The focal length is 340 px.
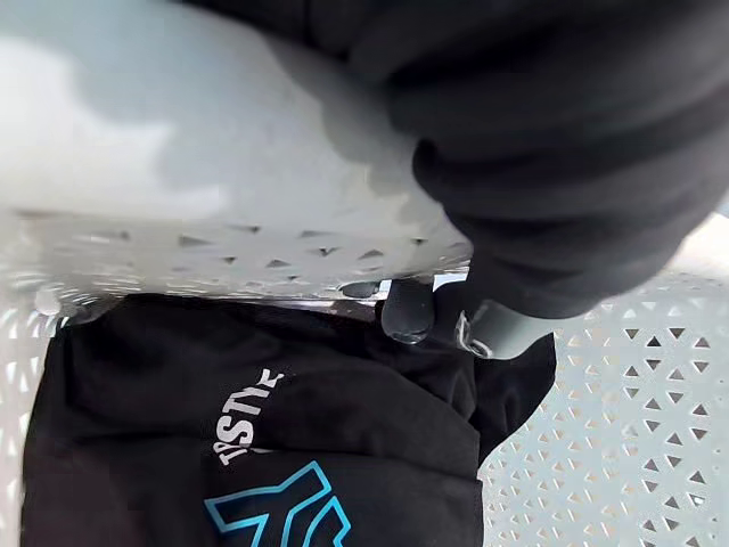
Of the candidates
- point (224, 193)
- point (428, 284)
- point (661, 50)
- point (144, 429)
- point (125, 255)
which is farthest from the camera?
point (144, 429)

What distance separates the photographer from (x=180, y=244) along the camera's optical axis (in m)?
0.083

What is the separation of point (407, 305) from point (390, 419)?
0.101 m

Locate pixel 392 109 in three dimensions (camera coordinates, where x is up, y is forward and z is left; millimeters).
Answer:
(27, 53, -3)

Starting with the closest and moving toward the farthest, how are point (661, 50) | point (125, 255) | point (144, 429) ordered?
point (661, 50) < point (125, 255) < point (144, 429)

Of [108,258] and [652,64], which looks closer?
[652,64]

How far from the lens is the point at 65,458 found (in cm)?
15.6

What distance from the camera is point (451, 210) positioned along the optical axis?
0.063 m

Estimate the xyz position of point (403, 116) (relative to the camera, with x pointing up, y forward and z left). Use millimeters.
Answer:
(26, 53, -5)

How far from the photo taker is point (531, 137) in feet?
0.152

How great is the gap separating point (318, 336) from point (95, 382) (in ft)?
0.368

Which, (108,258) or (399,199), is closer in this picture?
(399,199)

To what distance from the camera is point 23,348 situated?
0.145 m

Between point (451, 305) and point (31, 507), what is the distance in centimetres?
19.6

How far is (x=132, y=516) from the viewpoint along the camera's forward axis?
0.151m

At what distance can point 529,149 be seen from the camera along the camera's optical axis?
4.8cm

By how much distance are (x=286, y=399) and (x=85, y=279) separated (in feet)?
0.357

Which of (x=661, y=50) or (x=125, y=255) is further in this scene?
(x=125, y=255)

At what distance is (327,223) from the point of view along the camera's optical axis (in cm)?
7.2

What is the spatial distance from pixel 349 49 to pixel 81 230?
6.9cm

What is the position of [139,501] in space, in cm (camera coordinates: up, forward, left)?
(-9.6, 15.4, 10.4)

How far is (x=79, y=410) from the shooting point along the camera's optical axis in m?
0.167

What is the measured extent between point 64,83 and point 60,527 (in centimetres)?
18.8
